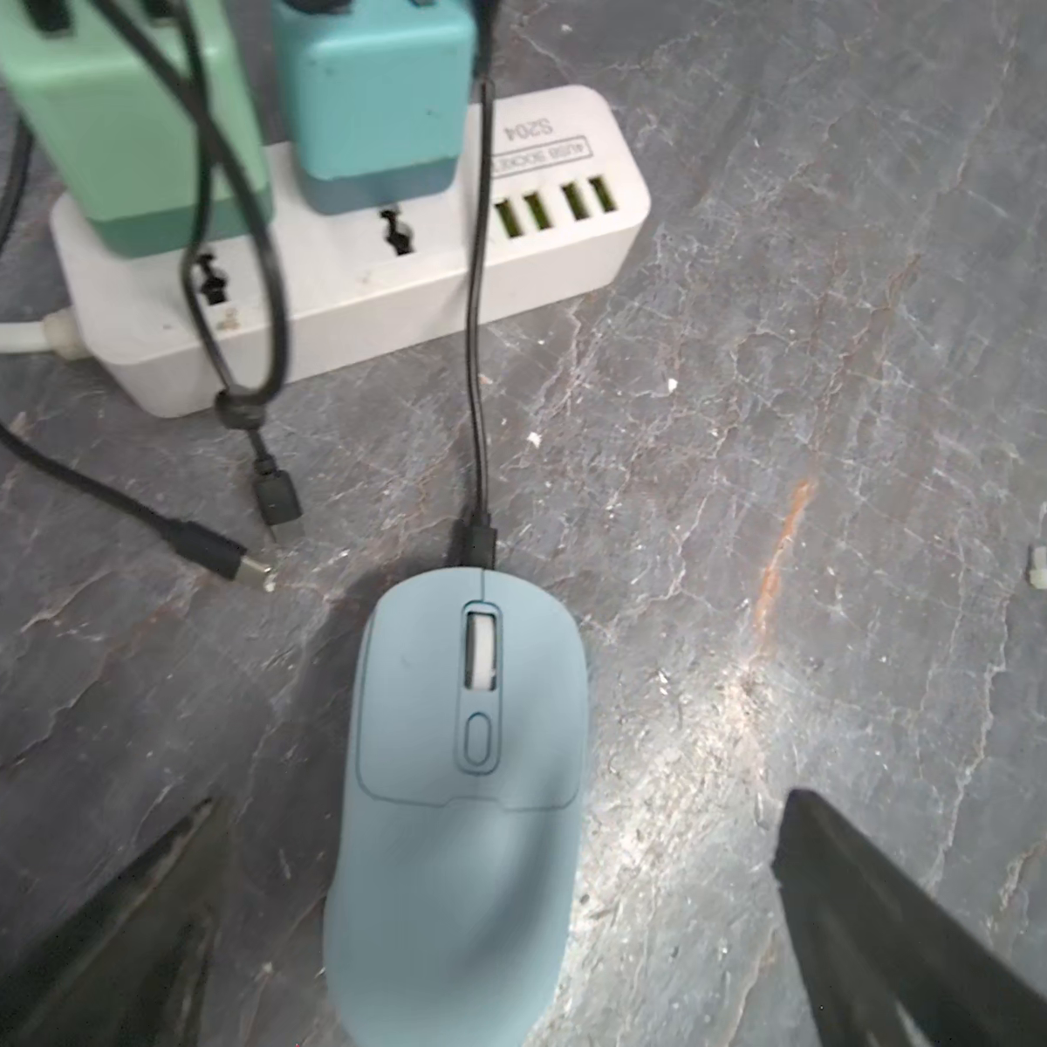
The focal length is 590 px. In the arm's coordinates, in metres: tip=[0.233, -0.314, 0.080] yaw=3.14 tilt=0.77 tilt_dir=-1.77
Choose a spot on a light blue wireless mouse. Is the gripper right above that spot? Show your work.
Light blue wireless mouse: pixel (464, 769)
Going straight down, the gripper lands at: (473, 798)
Error right in the picture ≈ -0.001 m
Error up in the picture ≈ 0.005 m
Picture right, in the arm's axes = (cos(yaw), sin(yaw)) = (cos(3.14), sin(3.14)) = (-1.000, 0.002)
Picture up, in the arm's axes = (-sin(yaw), cos(yaw)) = (-0.002, -1.000)
Move = error right × picture right + error up × picture up = -0.001 × (-1.000, 0.002) + 0.005 × (-0.002, -1.000) = (0.001, -0.005) m
Goal = tip + move = (0.233, -0.314) + (0.001, -0.005) = (0.234, -0.319) m
Distance to move = √(0.001² + (-0.005)²) = 0.005 m
Lined up (within 0.02 m)? 0.005 < 0.02, so yes
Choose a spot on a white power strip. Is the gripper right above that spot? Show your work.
White power strip: pixel (347, 271)
Going straight down, the gripper lands at: (473, 798)
Error right in the picture ≈ -0.034 m
Error up in the picture ≈ 0.120 m
Picture right, in the arm's axes = (cos(yaw), sin(yaw)) = (cos(3.14), sin(3.14)) = (-1.000, 0.002)
Picture up, in the arm's axes = (-sin(yaw), cos(yaw)) = (-0.002, -1.000)
Move = error right × picture right + error up × picture up = -0.034 × (-1.000, 0.002) + 0.120 × (-0.002, -1.000) = (0.034, -0.120) m
Goal = tip + move = (0.233, -0.314) + (0.034, -0.120) = (0.267, -0.434) m
Distance to move = √(0.034² + (-0.120)²) = 0.125 m
Lined up (within 0.02 m)? 0.125 ≥ 0.02, so no
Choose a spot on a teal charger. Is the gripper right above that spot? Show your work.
Teal charger: pixel (373, 91)
Going straight down, the gripper lands at: (473, 798)
Error right in the picture ≈ -0.027 m
Error up in the picture ≈ 0.136 m
Picture right, in the arm's axes = (cos(yaw), sin(yaw)) = (cos(3.14), sin(3.14)) = (-1.000, 0.002)
Picture up, in the arm's axes = (-sin(yaw), cos(yaw)) = (-0.002, -1.000)
Move = error right × picture right + error up × picture up = -0.027 × (-1.000, 0.002) + 0.136 × (-0.002, -1.000) = (0.027, -0.136) m
Goal = tip + move = (0.233, -0.314) + (0.027, -0.136) = (0.260, -0.450) m
Distance to move = √(0.027² + (-0.136)²) = 0.139 m
Lined up (within 0.02 m)? 0.139 ≥ 0.02, so no
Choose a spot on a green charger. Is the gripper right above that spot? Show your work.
Green charger: pixel (112, 118)
Going straight down, the gripper lands at: (473, 798)
Error right in the picture ≈ -0.075 m
Error up in the picture ≈ 0.119 m
Picture right, in the arm's axes = (cos(yaw), sin(yaw)) = (cos(3.14), sin(3.14)) = (-1.000, 0.002)
Picture up, in the arm's axes = (-sin(yaw), cos(yaw)) = (-0.002, -1.000)
Move = error right × picture right + error up × picture up = -0.075 × (-1.000, 0.002) + 0.119 × (-0.002, -1.000) = (0.075, -0.119) m
Goal = tip + move = (0.233, -0.314) + (0.075, -0.119) = (0.308, -0.433) m
Distance to move = √(0.075² + (-0.119)²) = 0.141 m
Lined up (within 0.02 m)? 0.141 ≥ 0.02, so no
